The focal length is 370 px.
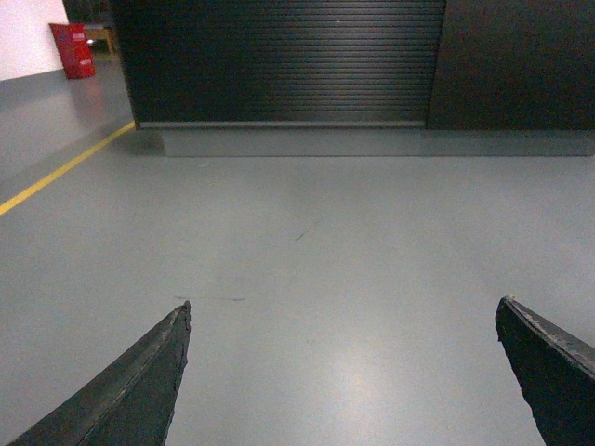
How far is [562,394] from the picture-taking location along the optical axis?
75 mm

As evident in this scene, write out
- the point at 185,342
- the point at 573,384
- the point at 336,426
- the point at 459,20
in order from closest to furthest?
the point at 573,384, the point at 185,342, the point at 336,426, the point at 459,20

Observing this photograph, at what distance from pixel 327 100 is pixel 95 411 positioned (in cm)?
168.8

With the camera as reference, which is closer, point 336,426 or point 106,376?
point 106,376

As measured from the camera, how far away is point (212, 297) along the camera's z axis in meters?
0.96

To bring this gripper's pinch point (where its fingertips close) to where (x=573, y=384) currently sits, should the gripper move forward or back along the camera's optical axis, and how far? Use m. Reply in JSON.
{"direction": "back", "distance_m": 0.029}

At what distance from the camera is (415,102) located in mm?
1634

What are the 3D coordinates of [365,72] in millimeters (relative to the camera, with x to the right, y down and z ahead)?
(258, -672, 1577)

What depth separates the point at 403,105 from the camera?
5.385 ft

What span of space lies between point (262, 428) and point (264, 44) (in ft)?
4.65

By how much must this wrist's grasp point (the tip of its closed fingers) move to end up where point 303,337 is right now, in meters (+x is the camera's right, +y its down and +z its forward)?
(-0.012, 0.220, 0.745)

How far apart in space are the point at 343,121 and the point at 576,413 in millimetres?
1697

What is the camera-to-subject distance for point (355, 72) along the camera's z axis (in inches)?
62.00

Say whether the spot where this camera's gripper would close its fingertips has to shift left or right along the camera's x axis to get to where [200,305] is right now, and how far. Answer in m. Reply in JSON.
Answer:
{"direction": "left", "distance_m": 0.271}

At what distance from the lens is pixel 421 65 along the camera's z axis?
156.0 cm

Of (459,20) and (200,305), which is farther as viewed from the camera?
(459,20)

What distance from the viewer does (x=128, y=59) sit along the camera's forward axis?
1.57m

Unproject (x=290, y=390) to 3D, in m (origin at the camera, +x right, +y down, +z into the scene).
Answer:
(-0.029, 0.316, 0.734)

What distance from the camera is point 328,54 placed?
154.3 centimetres

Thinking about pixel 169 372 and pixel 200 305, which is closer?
pixel 169 372

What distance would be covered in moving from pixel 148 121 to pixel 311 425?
1.52 m

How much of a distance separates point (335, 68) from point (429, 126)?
50.1 cm

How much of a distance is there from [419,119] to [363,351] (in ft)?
3.98

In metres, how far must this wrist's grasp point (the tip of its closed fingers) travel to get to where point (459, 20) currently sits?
1.73

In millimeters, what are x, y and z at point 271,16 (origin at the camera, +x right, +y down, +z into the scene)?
(-135, -855, 1471)

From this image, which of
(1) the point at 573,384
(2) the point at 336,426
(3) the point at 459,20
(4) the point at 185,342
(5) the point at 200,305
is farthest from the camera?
(3) the point at 459,20

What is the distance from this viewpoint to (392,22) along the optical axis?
58.27 inches
